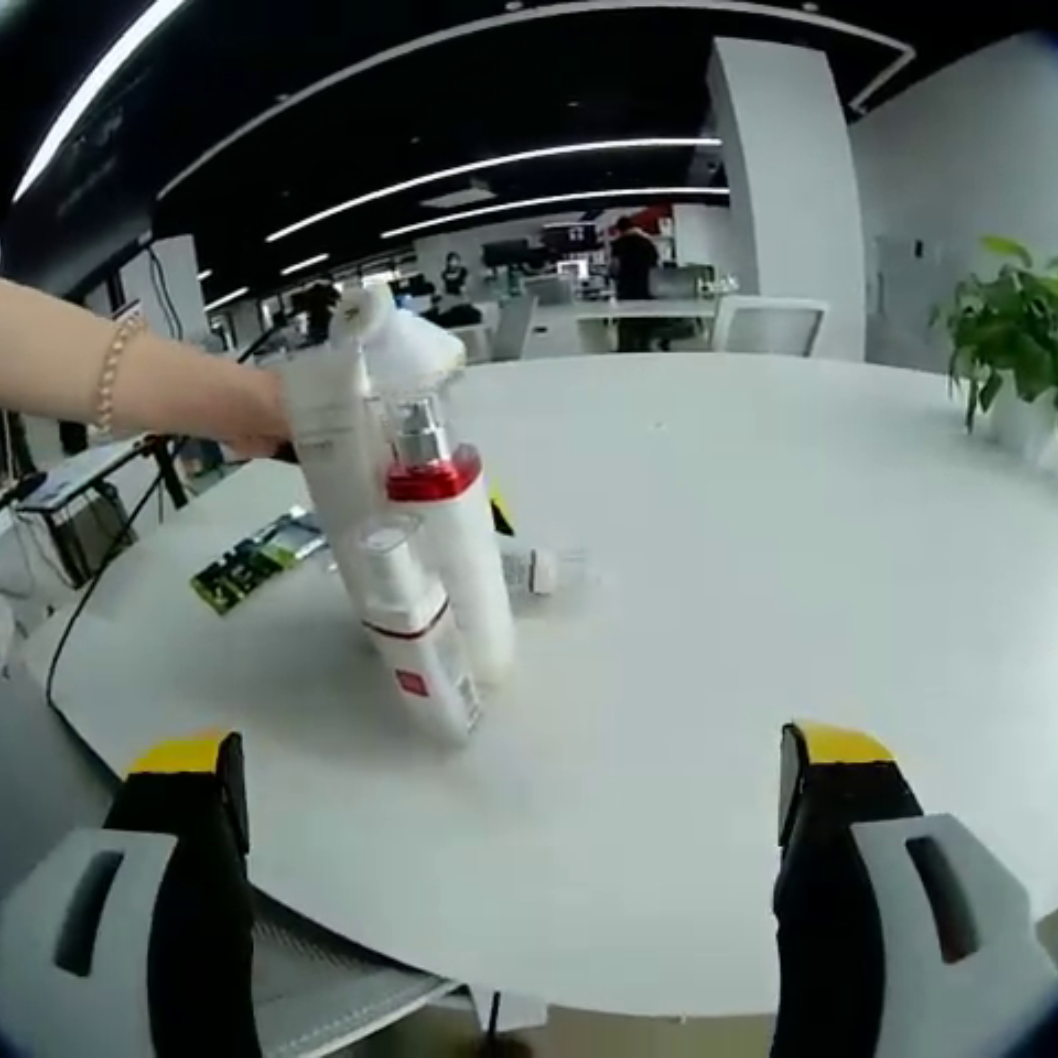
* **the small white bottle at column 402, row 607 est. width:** 3 cm
